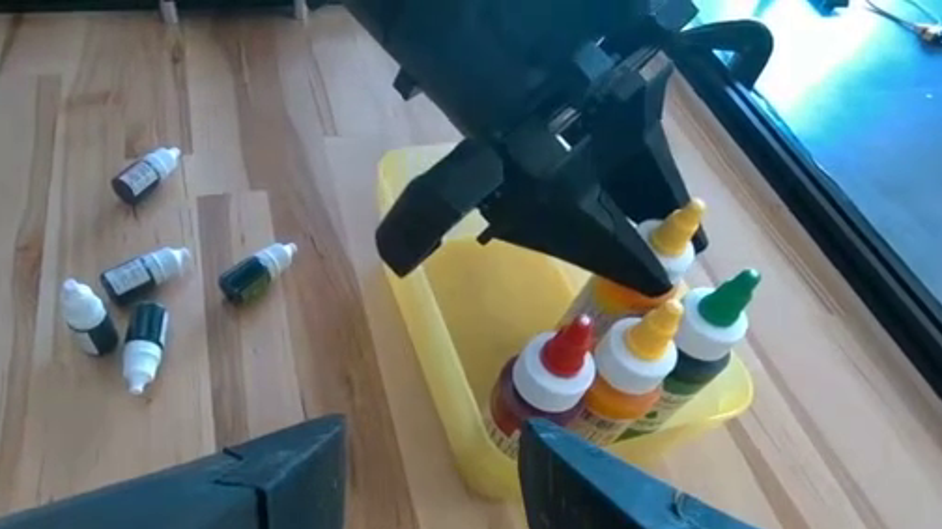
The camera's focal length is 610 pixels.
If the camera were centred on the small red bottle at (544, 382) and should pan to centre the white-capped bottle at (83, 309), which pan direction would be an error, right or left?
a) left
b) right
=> b)
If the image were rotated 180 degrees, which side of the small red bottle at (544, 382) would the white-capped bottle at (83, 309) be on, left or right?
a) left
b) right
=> b)
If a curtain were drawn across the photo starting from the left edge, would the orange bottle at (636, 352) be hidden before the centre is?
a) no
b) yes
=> a)
